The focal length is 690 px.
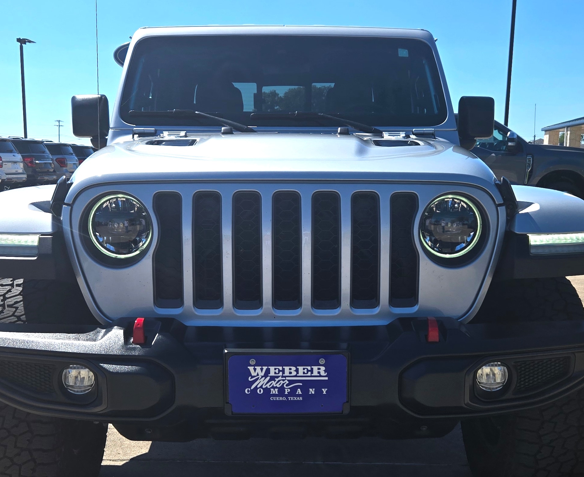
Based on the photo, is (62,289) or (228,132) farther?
(228,132)

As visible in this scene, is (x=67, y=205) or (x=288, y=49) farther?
(x=288, y=49)

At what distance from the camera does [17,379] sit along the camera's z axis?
220cm

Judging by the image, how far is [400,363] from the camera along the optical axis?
6.84 ft

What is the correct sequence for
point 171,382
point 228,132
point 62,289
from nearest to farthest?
point 171,382 → point 62,289 → point 228,132

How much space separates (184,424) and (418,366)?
2.59ft

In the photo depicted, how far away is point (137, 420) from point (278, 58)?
2075 mm

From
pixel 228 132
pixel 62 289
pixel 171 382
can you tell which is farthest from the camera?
pixel 228 132

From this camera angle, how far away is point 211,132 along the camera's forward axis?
325 centimetres

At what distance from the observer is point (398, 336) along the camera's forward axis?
2.13 meters

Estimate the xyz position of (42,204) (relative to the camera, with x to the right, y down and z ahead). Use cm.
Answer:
(-90, -12, 249)

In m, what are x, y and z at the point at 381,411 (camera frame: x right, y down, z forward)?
(0.28, 0.54, 2.16)

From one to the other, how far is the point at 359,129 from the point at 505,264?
1.17 meters

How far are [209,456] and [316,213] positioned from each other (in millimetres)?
1522

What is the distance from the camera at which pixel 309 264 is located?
7.31 ft

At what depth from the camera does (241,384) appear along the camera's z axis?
2.10m

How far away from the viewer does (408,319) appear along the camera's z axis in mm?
2213

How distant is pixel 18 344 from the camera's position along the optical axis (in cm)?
213

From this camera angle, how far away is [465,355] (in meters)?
2.11

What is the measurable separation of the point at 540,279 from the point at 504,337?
1.53 ft

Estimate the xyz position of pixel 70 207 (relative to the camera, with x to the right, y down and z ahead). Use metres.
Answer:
(-0.73, -0.10, 2.28)

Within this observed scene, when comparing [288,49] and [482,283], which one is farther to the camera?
[288,49]

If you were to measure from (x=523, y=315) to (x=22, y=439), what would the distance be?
1.80 meters
